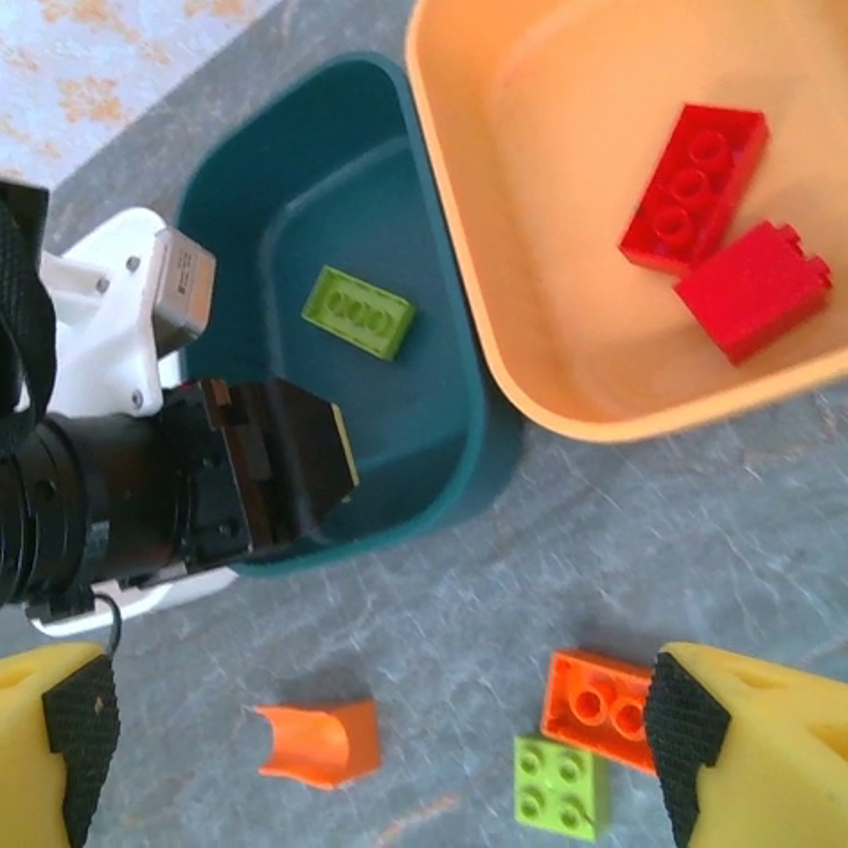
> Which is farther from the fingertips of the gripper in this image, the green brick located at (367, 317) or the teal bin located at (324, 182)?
The teal bin.
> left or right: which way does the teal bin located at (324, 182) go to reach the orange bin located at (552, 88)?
Right.
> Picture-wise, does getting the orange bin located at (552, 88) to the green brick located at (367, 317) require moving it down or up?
Down.
